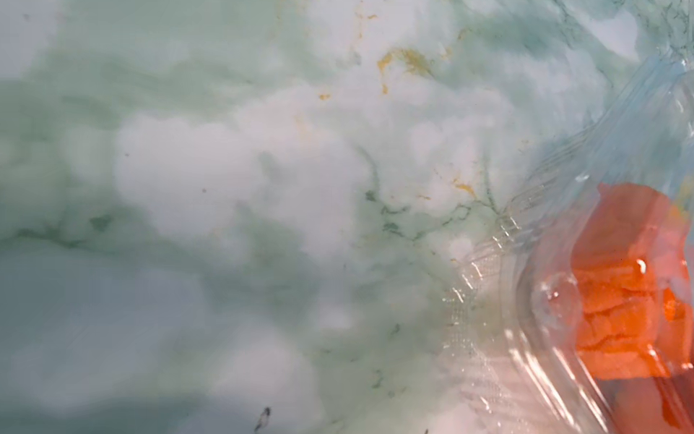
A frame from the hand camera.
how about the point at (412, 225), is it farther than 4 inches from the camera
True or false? true
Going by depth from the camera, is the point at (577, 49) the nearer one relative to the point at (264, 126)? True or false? false
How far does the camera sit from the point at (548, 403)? approximately 6.3 inches
